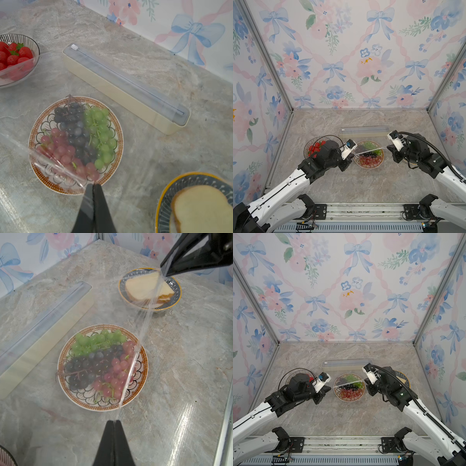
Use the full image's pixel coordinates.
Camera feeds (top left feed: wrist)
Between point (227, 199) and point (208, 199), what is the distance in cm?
4.8

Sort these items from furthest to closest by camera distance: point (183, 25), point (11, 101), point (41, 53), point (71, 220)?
point (183, 25) → point (41, 53) → point (11, 101) → point (71, 220)

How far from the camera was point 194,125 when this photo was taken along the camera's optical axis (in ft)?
1.26

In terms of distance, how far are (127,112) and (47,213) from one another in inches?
10.98

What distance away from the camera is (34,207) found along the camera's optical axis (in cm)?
23.7

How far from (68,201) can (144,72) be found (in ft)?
1.30

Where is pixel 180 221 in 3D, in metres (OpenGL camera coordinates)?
(0.107, -0.169, -0.244)

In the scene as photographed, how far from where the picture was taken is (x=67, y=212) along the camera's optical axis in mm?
245

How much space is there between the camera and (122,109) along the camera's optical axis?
0.37 meters

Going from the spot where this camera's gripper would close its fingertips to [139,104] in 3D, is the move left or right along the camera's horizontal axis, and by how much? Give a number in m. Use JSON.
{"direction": "right", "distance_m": 0.066}

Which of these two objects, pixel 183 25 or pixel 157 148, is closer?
pixel 157 148

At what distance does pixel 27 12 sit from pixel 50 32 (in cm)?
16.5

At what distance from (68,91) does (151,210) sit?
33.3cm

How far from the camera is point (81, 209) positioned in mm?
67

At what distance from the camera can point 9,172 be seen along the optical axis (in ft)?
0.82

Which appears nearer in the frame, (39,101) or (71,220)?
(71,220)

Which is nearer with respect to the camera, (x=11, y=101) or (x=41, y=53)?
(x=11, y=101)

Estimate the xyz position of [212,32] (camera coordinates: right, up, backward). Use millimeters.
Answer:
(279, 233, -436)

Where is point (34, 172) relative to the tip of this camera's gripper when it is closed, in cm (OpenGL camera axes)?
(-15.3, -5.7, -14.9)

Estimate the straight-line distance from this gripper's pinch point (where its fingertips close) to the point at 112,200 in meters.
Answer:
0.21

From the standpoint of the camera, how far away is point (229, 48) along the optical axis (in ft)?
1.45

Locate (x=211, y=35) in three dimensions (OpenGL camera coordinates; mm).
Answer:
(282, 226, -443)

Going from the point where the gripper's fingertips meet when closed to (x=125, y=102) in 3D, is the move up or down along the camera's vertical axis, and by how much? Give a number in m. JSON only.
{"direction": "up", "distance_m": 0.084}

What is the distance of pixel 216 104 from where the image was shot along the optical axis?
16.91 inches

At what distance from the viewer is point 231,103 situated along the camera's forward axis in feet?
1.44

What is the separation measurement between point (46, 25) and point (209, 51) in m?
0.59

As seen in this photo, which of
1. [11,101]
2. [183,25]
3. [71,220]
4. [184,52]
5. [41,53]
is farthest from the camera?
[184,52]
